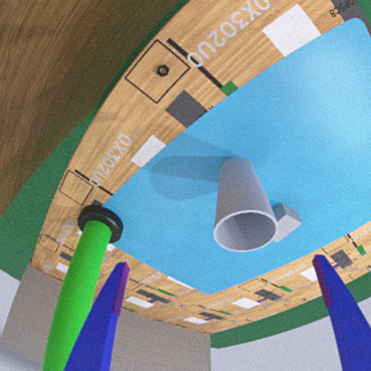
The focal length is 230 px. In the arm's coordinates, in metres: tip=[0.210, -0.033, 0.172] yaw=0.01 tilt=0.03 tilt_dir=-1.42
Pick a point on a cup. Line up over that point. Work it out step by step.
Cup: pixel (242, 199)
Going straight down, the gripper lands at: (214, 117)
Offset right in the picture ≈ 0.025 m
Offset up in the picture ≈ -0.052 m
Picture right, in the arm's axes = (cos(yaw), sin(yaw)) = (cos(0.01), sin(0.01)) = (1.000, 0.010)
Picture up, in the arm's axes = (-sin(yaw), cos(yaw)) = (-0.010, 1.000)
Move = offset right × picture right + offset up × picture up = 0.025 × (1.000, 0.010) + (-0.052) × (-0.010, 1.000) = (0.026, -0.052) m
Goal = tip + move = (0.210, -0.033) + (0.026, -0.052) = (0.236, -0.085) m
Length of the move = √(0.026² + (-0.052)²) = 0.058 m
Lined up already (within 0.02 m)? 0.058 ≥ 0.02, so no
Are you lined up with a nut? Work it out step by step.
Nut: pixel (163, 74)
Going straight down, the gripper lands at: (214, 117)
Offset right in the picture ≈ -0.055 m
Offset up in the picture ≈ 0.060 m
Picture right, in the arm's axes = (cos(yaw), sin(yaw)) = (cos(0.01), sin(0.01)) = (1.000, 0.010)
Picture up, in the arm's axes = (-sin(yaw), cos(yaw)) = (-0.010, 1.000)
Move = offset right × picture right + offset up × picture up = -0.055 × (1.000, 0.010) + 0.060 × (-0.010, 1.000) = (-0.056, 0.059) m
Goal = tip + move = (0.210, -0.033) + (-0.056, 0.059) = (0.154, 0.026) m
Length of the move = √((-0.056)² + 0.059²) = 0.081 m
Lined up (within 0.02 m)? 0.081 ≥ 0.02, so no
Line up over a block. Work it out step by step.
Block: pixel (285, 221)
Going straight down, the gripper lands at: (214, 117)
Offset right in the picture ≈ 0.110 m
Offset up in the picture ≈ -0.166 m
Picture right, in the arm's axes = (cos(yaw), sin(yaw)) = (cos(0.01), sin(0.01)) = (1.000, 0.010)
Picture up, in the arm's axes = (-sin(yaw), cos(yaw)) = (-0.010, 1.000)
Move = offset right × picture right + offset up × picture up = 0.110 × (1.000, 0.010) + (-0.166) × (-0.010, 1.000) = (0.112, -0.165) m
Goal = tip + move = (0.210, -0.033) + (0.112, -0.165) = (0.322, -0.198) m
Length of the move = √(0.112² + (-0.165)²) = 0.199 m
Lined up already (within 0.02 m)? 0.199 ≥ 0.02, so no
